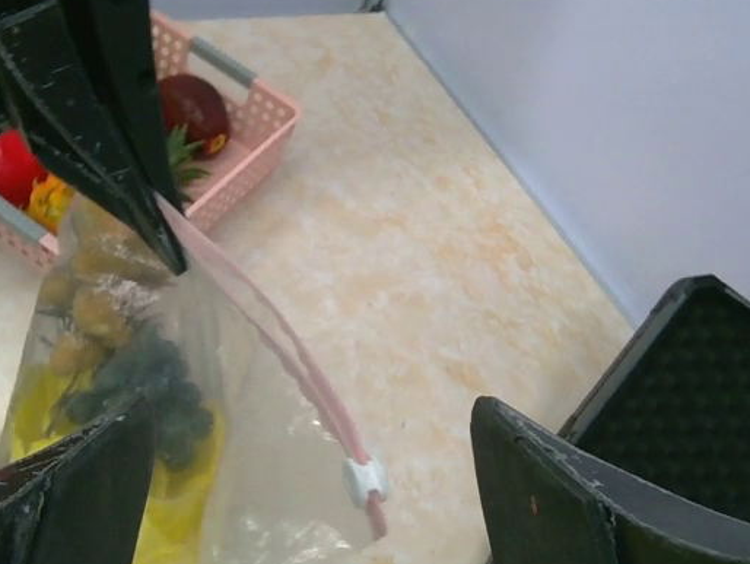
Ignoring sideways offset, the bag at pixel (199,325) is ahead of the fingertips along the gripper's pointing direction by 4 inches.
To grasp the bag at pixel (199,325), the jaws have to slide left.
